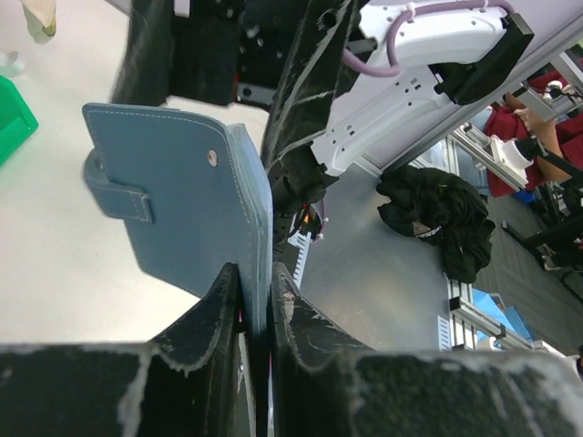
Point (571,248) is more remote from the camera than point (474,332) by 2.87 meters.
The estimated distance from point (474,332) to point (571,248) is 3.58 meters.
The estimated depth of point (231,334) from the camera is 0.09 meters.
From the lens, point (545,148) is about 1.33 meters away.
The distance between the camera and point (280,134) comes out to 0.19 meters.
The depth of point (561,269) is 3.65 meters.
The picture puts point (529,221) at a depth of 3.89 meters.
